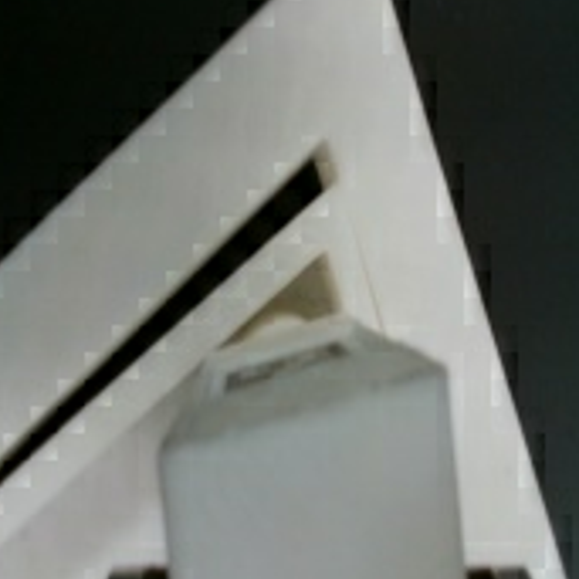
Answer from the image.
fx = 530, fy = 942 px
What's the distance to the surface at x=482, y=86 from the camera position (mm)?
147 millimetres.
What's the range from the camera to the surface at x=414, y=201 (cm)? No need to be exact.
12 centimetres.
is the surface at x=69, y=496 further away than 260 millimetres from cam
No.
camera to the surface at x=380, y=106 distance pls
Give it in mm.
118 millimetres.
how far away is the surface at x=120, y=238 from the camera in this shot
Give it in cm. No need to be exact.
11 centimetres.
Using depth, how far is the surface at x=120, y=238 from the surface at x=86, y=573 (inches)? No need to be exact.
2 inches.
